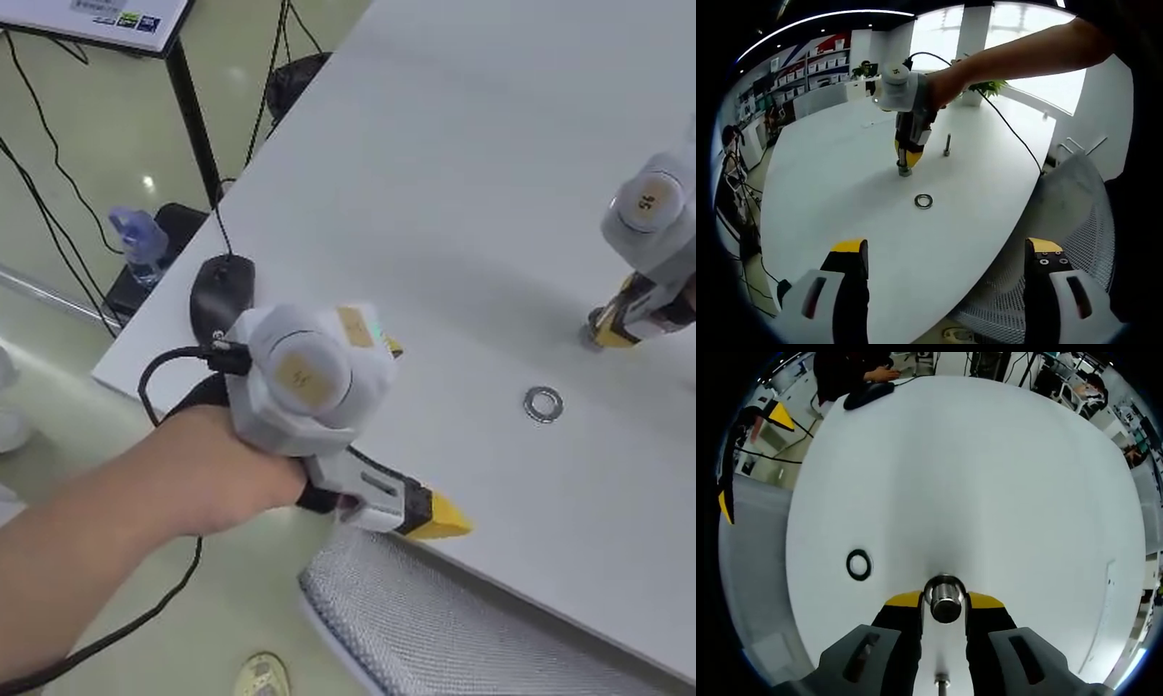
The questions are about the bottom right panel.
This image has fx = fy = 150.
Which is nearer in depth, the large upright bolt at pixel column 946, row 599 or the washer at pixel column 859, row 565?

The large upright bolt is in front.

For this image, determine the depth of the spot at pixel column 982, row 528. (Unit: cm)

It's roughly 15.4 centimetres from the lens.

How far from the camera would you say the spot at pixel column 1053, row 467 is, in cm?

Close to 17.1 centimetres.

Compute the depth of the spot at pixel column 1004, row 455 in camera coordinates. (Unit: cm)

It's roughly 17.1 centimetres from the lens.

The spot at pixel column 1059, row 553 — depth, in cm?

It's roughly 14.8 centimetres from the lens.

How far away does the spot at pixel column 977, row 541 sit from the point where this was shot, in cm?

I'd estimate 15.2 centimetres.

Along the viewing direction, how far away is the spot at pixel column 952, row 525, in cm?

About 15.5 centimetres.

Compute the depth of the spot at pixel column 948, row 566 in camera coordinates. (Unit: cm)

Roughly 14.7 centimetres.

